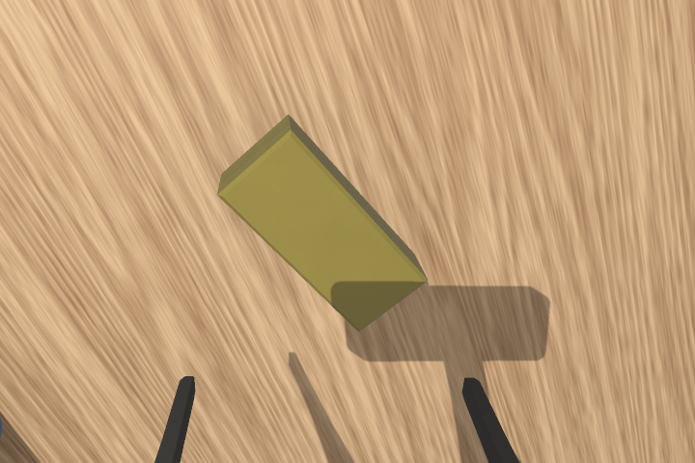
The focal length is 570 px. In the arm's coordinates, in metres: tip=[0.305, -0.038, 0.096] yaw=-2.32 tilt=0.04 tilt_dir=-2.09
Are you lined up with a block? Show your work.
Block: at (320, 225)
Going straight down, the gripper lands at: (310, 258)
Gap right in the picture ≈ 0.003 m
Gap up in the picture ≈ 0.013 m
Picture right, in the arm's axes = (cos(yaw), sin(yaw)) = (cos(-2.32), sin(-2.32)) = (-0.681, -0.732)
Picture up, in the arm's axes = (-sin(yaw), cos(yaw)) = (0.732, -0.681)
Move = gap right * picture right + gap up * picture up = 0.003 * (-0.681, -0.732) + 0.013 * (0.732, -0.681) = (0.007, -0.011) m
Goal = tip + move = (0.305, -0.038) + (0.007, -0.011) = (0.312, -0.049) m
Length of the move = sqrt(0.007^2 + (-0.011)^2) = 0.013 m
Lined up (within 0.02 m)? 0.013 < 0.02, so yes
